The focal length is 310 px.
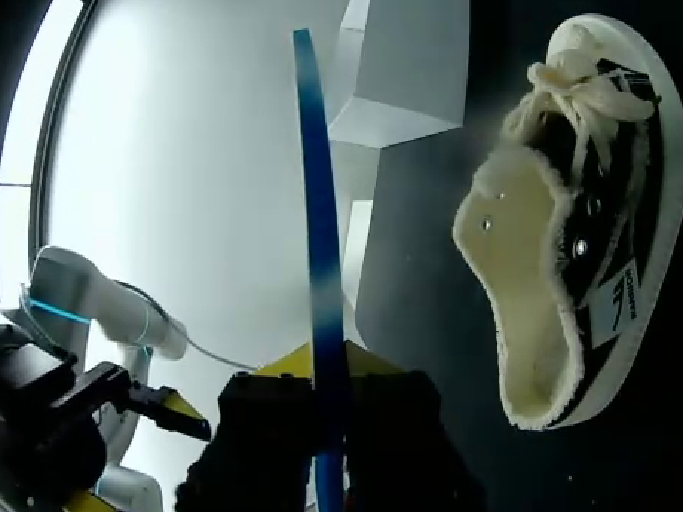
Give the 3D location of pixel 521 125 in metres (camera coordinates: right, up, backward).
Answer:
(0.093, 0.065, -0.130)

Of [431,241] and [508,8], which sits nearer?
[508,8]

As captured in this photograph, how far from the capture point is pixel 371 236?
2.228 ft

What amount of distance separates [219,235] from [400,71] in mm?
1314

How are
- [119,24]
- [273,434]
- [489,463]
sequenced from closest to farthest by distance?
[273,434]
[489,463]
[119,24]

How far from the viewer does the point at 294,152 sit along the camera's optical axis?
142.7 cm

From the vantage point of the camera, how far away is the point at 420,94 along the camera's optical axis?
321 mm

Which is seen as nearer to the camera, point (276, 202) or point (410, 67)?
point (410, 67)

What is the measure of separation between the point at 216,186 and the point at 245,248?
0.337m

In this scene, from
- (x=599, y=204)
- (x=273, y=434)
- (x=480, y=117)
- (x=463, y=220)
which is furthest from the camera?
(x=480, y=117)

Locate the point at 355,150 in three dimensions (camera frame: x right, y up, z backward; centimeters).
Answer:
(7.0, 51.1, -146.4)

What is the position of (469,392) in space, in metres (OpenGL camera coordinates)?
(0.128, -0.138, -0.273)

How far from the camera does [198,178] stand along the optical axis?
1.374 meters

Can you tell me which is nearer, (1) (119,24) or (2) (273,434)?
(2) (273,434)

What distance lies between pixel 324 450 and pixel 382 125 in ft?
1.421

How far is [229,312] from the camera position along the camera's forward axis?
1.510m

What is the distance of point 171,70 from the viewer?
1.240 metres

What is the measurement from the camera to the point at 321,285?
0.295ft

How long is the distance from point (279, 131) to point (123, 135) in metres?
0.858

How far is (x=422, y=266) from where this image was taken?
0.422 m

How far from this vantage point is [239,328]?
60.43 inches

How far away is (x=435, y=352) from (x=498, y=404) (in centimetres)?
13.0

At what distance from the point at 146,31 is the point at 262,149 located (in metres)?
1.056
